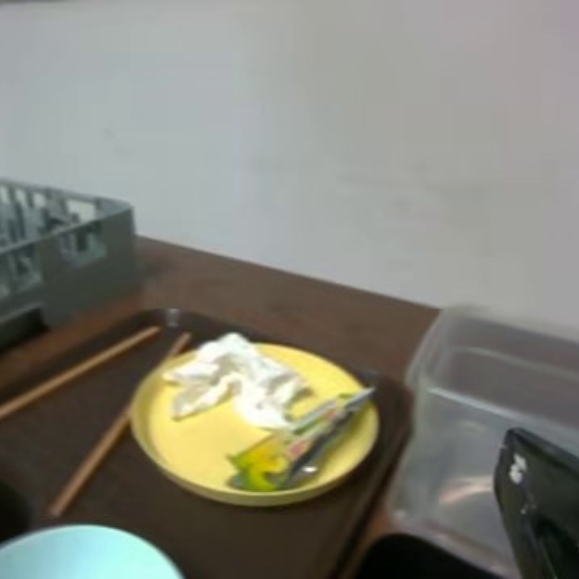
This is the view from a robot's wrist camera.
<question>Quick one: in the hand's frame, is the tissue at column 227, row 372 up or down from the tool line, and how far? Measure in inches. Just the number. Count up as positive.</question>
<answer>-7.1</answer>
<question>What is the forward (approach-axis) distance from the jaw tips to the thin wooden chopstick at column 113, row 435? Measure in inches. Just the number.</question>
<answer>9.4</answer>
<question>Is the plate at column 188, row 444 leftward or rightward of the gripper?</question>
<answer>left</answer>
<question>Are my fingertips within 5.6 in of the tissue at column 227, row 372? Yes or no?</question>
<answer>no</answer>
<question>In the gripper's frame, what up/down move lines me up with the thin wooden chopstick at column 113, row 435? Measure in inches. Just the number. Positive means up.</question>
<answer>-7.6</answer>
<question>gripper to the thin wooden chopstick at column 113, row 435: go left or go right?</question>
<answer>left</answer>
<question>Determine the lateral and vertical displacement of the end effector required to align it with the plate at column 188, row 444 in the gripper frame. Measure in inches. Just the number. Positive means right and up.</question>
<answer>-1.2, -7.7</answer>
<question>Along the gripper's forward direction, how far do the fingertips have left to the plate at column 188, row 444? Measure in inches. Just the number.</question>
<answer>9.1</answer>
